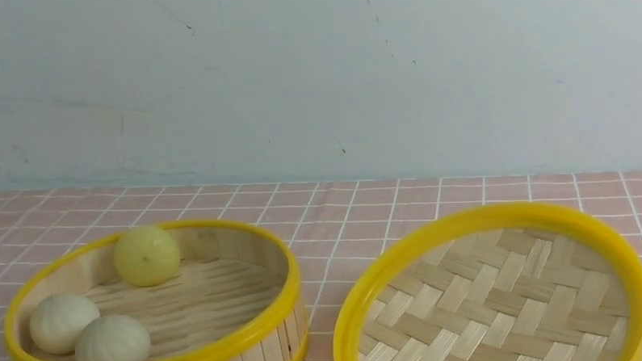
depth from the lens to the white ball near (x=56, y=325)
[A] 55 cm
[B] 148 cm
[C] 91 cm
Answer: [A]
